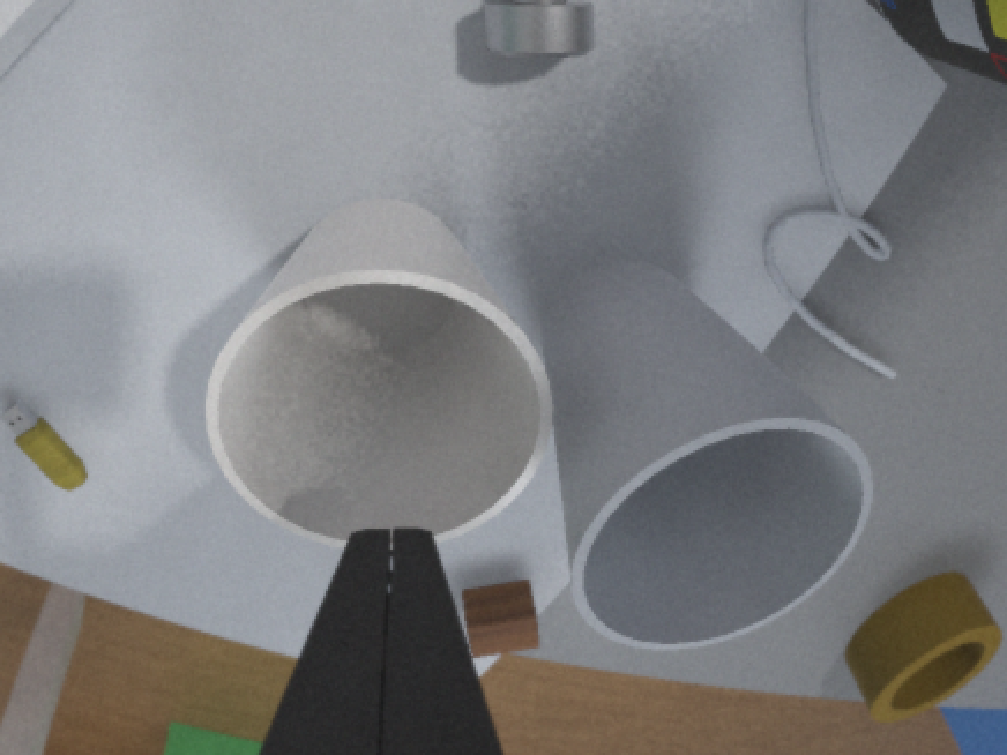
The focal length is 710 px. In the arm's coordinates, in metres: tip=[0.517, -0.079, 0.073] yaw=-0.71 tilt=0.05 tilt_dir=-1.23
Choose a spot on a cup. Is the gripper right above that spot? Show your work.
Cup: pixel (379, 384)
Where the gripper would land: (389, 289)
Offset right in the image ≈ -0.004 m
Offset up in the image ≈ -0.027 m
Image right, in the arm's axes = (cos(yaw), sin(yaw)) = (cos(-0.71), sin(-0.71)) = (0.758, -0.652)
Image up, in the arm's axes = (-sin(yaw), cos(yaw)) = (0.652, 0.758)
Move = offset right × image right + offset up × image up = -0.004 × (0.758, -0.652) + (-0.027) × (0.652, 0.758) = (-0.021, -0.018) m
Goal = tip + move = (0.517, -0.079) + (-0.021, -0.018) = (0.496, -0.097) m
Length of the move = √((-0.021)² + (-0.018)²) = 0.028 m
Lined up (within 0.02 m)? 0.028 ≥ 0.02, so no
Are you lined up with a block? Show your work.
Block: pixel (500, 617)
Where the gripper would land: (389, 289)
Offset right in the image ≈ 0.041 m
Offset up in the image ≈ -0.156 m
Image right, in the arm's axes = (cos(yaw), sin(yaw)) = (cos(-0.71), sin(-0.71)) = (0.758, -0.652)
Image up, in the arm's axes = (-sin(yaw), cos(yaw)) = (0.652, 0.758)
Move = offset right × image right + offset up × image up = 0.041 × (0.758, -0.652) + (-0.156) × (0.652, 0.758) = (-0.071, -0.145) m
Goal = tip + move = (0.517, -0.079) + (-0.071, -0.145) = (0.446, -0.224) m
Length of the move = √((-0.071)² + (-0.145)²) = 0.161 m
Lined up (within 0.02 m)? 0.161 ≥ 0.02, so no
